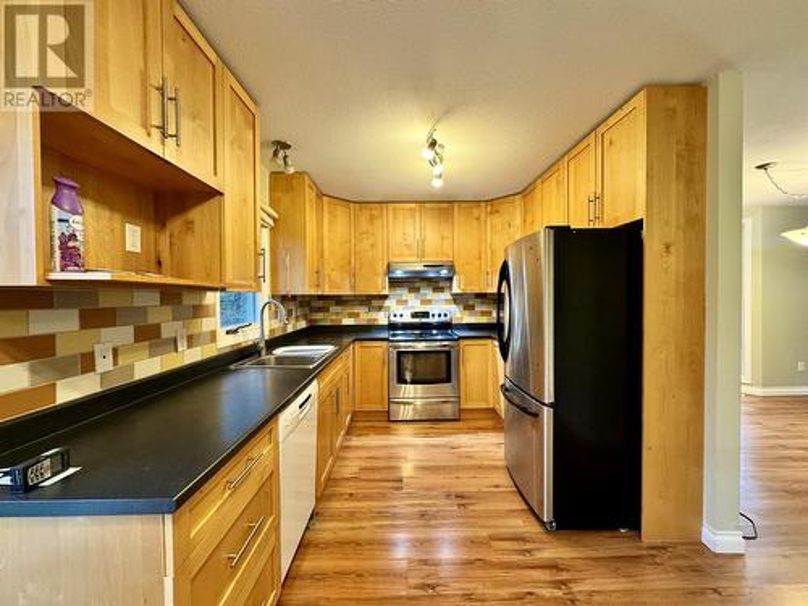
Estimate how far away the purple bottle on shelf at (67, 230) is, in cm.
102.2
